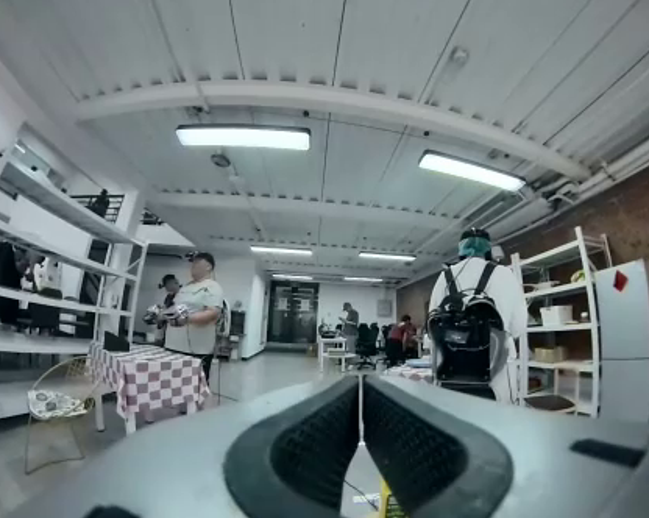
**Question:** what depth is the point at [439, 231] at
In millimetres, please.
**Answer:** around 4115 mm

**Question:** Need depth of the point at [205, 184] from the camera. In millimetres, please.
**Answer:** around 3411 mm

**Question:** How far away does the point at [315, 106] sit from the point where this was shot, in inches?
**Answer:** around 68.9 in

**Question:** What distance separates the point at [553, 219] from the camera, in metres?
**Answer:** around 2.487 m

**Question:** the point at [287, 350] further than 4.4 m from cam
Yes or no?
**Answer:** yes

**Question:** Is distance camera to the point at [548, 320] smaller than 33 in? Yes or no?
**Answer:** no

